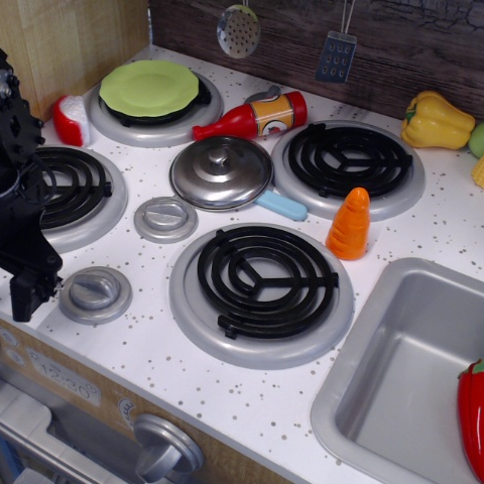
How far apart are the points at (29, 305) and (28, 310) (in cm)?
0.7
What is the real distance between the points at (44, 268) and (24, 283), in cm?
2.0
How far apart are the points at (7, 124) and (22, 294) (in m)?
0.115
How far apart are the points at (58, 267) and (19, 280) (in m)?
0.028
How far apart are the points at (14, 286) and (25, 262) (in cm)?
2.2
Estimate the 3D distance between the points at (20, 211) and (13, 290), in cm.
5.0
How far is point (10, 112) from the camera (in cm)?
30.7
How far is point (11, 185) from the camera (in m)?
0.341
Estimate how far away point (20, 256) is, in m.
0.365
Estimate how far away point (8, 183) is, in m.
0.341
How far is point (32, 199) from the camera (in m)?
0.375
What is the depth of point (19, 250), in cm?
36.8
